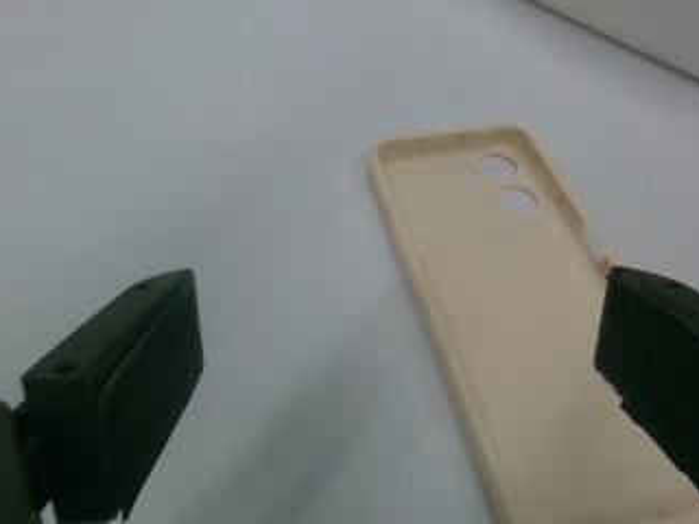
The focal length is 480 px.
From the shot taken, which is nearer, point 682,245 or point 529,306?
point 529,306

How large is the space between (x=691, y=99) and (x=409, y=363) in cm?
23.7

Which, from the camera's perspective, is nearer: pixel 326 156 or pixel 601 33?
pixel 326 156

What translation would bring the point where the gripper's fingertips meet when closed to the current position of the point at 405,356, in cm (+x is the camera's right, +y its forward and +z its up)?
(0.9, 5.3, -2.6)

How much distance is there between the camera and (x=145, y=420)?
7.3 cm

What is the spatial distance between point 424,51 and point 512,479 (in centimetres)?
22.7

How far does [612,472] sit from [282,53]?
0.245 m

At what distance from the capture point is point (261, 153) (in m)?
0.216

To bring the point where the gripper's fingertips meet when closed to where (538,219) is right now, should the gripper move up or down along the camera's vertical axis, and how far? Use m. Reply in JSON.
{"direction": "up", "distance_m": 0.026}

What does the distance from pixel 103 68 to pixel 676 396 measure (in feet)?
0.890

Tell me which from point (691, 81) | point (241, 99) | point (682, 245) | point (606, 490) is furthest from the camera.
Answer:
point (691, 81)

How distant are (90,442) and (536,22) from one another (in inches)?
13.13

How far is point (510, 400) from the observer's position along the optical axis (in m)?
0.161

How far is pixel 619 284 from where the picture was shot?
8.4cm

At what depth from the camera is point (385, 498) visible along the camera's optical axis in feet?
0.464

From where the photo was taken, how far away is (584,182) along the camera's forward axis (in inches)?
8.76

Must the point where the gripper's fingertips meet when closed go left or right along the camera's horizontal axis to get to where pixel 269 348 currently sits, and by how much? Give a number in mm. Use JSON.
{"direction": "left", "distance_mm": 38}

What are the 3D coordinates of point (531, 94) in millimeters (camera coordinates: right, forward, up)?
(99, 257, 91)

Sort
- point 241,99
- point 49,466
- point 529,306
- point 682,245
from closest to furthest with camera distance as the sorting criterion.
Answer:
point 49,466 → point 529,306 → point 682,245 → point 241,99

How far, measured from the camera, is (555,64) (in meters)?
0.275

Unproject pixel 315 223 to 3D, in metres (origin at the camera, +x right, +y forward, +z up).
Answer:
(-0.014, 0.196, 0.016)

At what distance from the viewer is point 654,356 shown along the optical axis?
0.254 ft

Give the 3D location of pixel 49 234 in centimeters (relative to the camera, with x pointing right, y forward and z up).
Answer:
(-11.6, 18.3, 1.1)

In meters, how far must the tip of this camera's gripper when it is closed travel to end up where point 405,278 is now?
0.073

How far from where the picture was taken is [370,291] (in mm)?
180

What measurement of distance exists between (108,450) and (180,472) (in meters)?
0.088

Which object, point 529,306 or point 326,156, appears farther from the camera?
point 326,156
